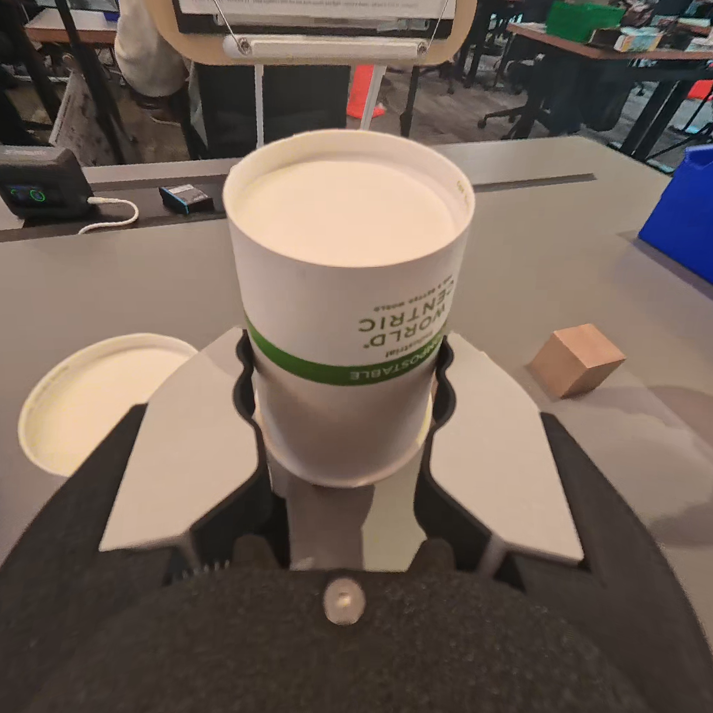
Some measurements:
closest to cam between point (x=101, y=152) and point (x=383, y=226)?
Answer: point (x=383, y=226)
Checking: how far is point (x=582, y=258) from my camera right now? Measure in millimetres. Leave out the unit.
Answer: 427
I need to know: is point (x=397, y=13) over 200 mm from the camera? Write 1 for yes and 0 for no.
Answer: 1
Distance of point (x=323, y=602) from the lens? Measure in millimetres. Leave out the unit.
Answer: 49
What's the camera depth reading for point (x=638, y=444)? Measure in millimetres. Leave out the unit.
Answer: 264
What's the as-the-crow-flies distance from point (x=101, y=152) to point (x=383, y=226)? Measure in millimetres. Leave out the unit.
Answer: 1719
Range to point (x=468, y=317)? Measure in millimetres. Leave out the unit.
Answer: 341
